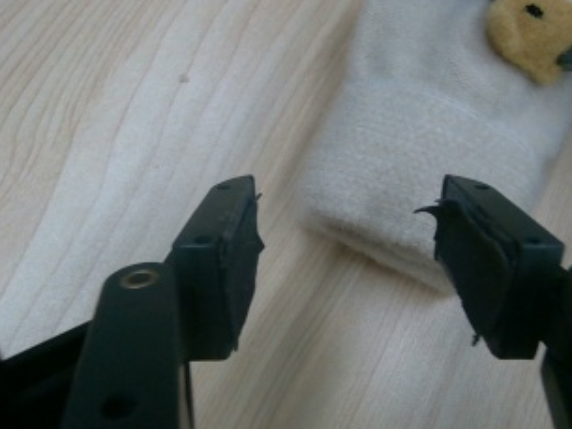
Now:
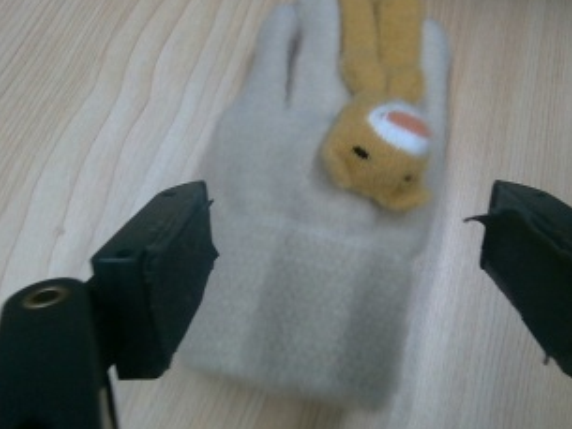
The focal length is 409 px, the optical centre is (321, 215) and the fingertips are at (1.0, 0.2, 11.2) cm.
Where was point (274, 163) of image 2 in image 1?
[431, 31]
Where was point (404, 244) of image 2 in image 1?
[543, 144]
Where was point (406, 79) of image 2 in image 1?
out of view
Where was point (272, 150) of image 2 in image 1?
[431, 18]
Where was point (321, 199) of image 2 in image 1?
[474, 72]
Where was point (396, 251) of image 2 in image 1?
[534, 148]
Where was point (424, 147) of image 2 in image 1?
out of view
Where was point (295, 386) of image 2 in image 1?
[402, 242]
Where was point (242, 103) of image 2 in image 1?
out of view
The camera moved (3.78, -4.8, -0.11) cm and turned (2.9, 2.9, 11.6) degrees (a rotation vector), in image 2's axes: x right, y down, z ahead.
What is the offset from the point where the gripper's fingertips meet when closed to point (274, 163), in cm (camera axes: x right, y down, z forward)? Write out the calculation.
Match in image 1: (431, 31)
Lens distortion: small
Without the rotation = (431, 31) rotated by (-2.9, -2.9, -11.6) degrees = (371, 41)
Disparity in y = 41 - 163 = -122 px
Pixels from centre = 41 - 215 = -174 px
Depth = (focal length * move down - pixels from centre * move ahead) / disparity = (409 * (-4.8) - (-174) * (-0.11)) / (-122) = (-1963.2 - 19.14) / (-122) = -1982.34 / (-122) = 16.2 cm
Right of the camera = (x - centre x) * depth / focal length = (274 - 321) * 16.2 / 409 = -1.9 cm
Down from the camera = (y - centre y) * depth / focal length = (163 - 215) * 16.2 / 409 = -2.1 cm
Offset = (right, down, depth) - fingertips = (-1.9, -2.1, 16.2) - (1.0, 0.2, 11.2) = (-2.9, -2.3, 5.0) cm
Between the fingers? no
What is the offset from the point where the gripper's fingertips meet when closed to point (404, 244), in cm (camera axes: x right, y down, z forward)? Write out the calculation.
Match in image 1: (543, 144)
Lens distortion: small
Without the rotation = (543, 144) rotated by (-2.9, -2.9, -11.6) degrees = (499, 127)
Disparity in y = 127 - 244 = -117 px
Pixels from centre = 127 - 215 = -88 px
Depth = (focal length * move down - pixels from centre * move ahead) / disparity = (409 * (-4.8) - (-88) * (-0.11)) / (-117) = (-1963.2 - 9.68) / (-117) = -1972.88 / (-117) = 16.9 cm
Right of the camera = (x - centre x) * depth / focal length = (404 - 321) * 16.9 / 409 = 3.4 cm
Down from the camera = (y - centre y) * depth / focal length = (244 - 215) * 16.9 / 409 = 1.2 cm
Offset = (right, down, depth) - fingertips = (3.4, 1.2, 16.9) - (1.0, 0.2, 11.2) = (2.4, 1.0, 5.7) cm
Between the fingers? no
